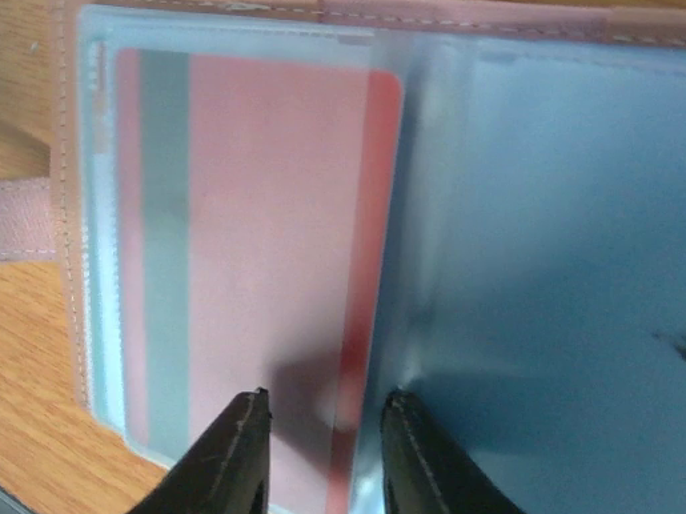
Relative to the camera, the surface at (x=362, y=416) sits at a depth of 9.2 cm.
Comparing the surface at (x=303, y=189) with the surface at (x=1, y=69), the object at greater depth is the surface at (x=1, y=69).
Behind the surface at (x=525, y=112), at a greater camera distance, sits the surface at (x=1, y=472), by 9.8 cm.
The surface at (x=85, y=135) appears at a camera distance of 10.0 cm.
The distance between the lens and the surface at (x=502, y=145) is 7.1 cm.
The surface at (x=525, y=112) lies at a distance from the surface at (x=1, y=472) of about 18.8 cm.
